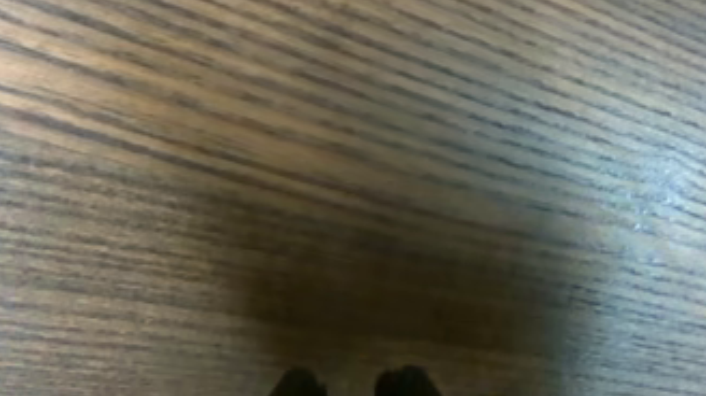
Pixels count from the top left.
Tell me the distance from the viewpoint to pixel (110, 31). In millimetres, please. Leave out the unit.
96
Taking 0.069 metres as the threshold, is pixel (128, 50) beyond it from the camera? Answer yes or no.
yes
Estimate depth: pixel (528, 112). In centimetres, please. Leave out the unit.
12.3
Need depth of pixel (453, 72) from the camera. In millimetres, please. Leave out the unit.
116
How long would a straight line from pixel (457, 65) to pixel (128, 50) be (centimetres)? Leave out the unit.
5.2
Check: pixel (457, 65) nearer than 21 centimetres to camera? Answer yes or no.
yes
